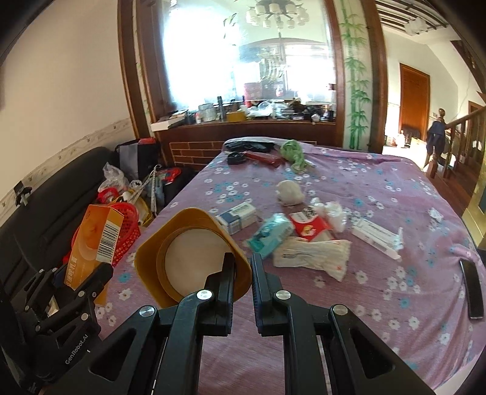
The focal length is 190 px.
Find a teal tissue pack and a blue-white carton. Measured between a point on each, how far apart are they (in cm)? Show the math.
Teal tissue pack: at (267, 235), depth ≈ 29.2 cm
Blue-white carton: at (240, 216), depth ≈ 35.9 cm
Gap across the image ≈ 5.2 cm
Depth gap = 35.9 − 29.2 = 6.7 cm
Straight-line distance = √(gap across the image² + depth gap²) = √(5.2² + 6.7²) = 8.5 cm
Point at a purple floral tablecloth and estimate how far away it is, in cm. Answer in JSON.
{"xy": [395, 188], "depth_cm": 42.6}
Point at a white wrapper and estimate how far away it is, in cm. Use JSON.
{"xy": [313, 257], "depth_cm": 26.4}
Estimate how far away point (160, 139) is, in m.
1.250
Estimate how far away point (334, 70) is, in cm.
63.9
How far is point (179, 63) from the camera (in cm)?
102.4
